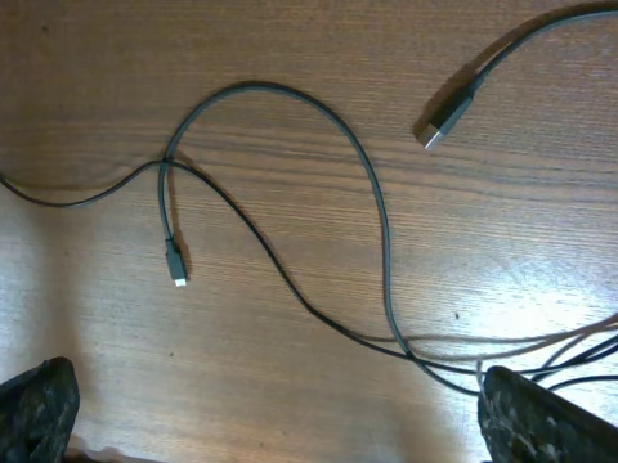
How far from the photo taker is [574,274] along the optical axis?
29.3 centimetres

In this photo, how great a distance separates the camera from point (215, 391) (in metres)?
0.369

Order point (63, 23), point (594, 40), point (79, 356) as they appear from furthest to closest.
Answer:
point (79, 356), point (63, 23), point (594, 40)

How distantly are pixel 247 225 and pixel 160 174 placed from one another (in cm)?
7.3

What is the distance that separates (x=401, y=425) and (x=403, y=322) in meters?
0.102

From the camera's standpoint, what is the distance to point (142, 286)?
1.106 ft

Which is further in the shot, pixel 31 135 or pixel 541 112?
pixel 31 135

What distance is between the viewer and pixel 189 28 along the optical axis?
262 millimetres

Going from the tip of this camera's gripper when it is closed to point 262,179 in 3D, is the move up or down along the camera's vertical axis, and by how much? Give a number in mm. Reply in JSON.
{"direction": "up", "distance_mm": 71}

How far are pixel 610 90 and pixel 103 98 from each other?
321mm

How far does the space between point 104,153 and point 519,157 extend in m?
0.284

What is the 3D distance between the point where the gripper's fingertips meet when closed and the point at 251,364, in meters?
0.273

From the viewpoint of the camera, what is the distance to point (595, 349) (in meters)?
0.312

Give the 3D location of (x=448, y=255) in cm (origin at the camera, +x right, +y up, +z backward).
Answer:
(9.7, -1.7, -29.8)

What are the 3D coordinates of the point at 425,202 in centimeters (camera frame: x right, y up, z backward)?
(7.8, 1.9, -28.7)

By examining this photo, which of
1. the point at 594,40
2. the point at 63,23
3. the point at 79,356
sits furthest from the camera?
the point at 79,356

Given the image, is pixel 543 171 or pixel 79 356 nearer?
pixel 543 171

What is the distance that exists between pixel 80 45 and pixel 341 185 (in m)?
0.202

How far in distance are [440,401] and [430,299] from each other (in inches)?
3.79

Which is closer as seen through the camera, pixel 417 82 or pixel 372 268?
pixel 417 82

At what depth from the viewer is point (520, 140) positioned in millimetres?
266

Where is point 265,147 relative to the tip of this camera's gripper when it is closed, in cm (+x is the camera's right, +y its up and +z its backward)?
(-2.4, 9.2, -19.0)

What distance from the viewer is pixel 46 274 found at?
1.129ft

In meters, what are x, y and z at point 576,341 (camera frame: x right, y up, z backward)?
(0.191, -0.079, -0.311)

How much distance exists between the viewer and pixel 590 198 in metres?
0.274

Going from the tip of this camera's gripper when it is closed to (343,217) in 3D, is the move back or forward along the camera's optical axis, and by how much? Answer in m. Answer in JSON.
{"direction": "forward", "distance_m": 0.202}

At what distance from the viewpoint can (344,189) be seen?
289 mm
